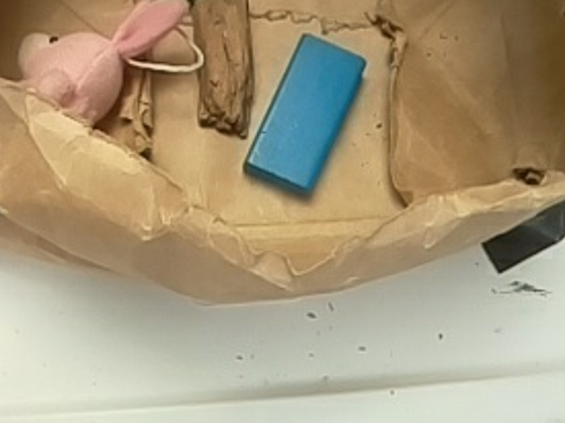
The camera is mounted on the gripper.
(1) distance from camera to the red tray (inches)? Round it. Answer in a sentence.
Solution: I can't tell, because I don't see any red tray.
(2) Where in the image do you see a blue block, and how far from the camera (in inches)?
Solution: <307, 109>, 11 inches
